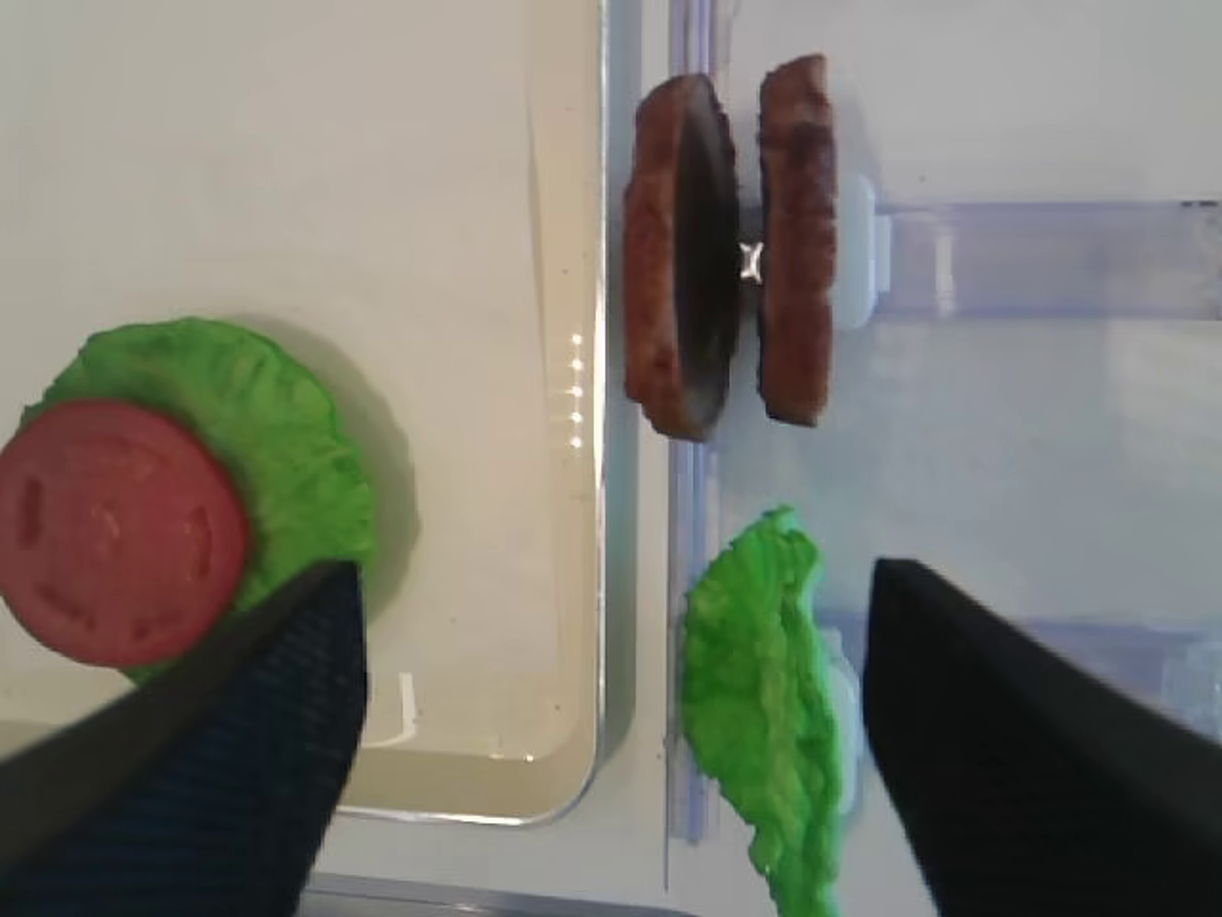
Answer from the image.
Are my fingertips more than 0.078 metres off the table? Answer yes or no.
Yes.
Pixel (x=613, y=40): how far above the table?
About 0.000 metres.
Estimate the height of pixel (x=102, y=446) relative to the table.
About 0.031 metres.
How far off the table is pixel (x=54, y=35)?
About 0.000 metres.
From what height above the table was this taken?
About 0.294 metres.
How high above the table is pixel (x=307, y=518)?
About 0.024 metres.
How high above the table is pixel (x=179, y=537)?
About 0.032 metres.
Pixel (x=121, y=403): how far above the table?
About 0.030 metres.
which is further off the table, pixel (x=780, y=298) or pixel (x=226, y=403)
Pixel (x=780, y=298).
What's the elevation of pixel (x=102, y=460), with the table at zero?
About 0.031 metres.
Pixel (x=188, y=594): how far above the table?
About 0.032 metres.
